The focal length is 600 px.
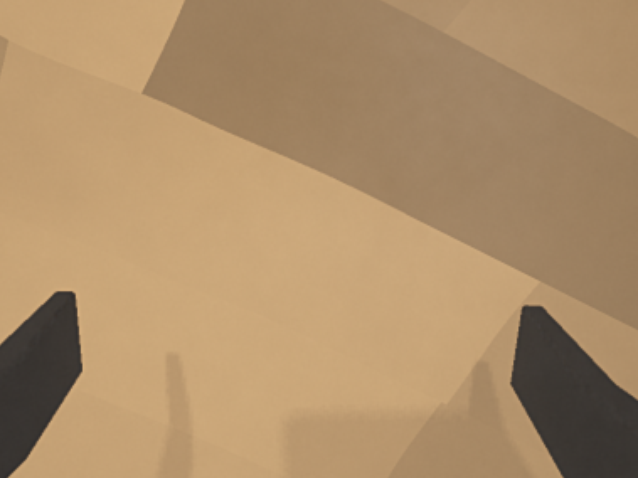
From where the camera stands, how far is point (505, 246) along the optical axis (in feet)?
0.587

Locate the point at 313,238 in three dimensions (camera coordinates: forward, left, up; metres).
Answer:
(0.178, 0.002, 0.000)

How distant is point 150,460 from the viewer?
20.6cm

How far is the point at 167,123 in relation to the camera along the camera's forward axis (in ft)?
0.540

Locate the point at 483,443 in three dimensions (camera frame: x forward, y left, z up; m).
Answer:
(0.204, -0.054, -0.067)

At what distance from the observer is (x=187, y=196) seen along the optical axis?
0.172m

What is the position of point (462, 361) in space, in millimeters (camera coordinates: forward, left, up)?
(193, -44, -38)

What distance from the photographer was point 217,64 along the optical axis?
6.26 inches

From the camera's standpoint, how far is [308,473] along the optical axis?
0.209m

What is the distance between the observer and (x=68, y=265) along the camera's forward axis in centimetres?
18.0

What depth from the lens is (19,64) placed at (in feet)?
0.520

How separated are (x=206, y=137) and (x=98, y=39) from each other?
39mm

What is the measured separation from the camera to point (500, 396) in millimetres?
198

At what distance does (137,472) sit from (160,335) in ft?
0.177
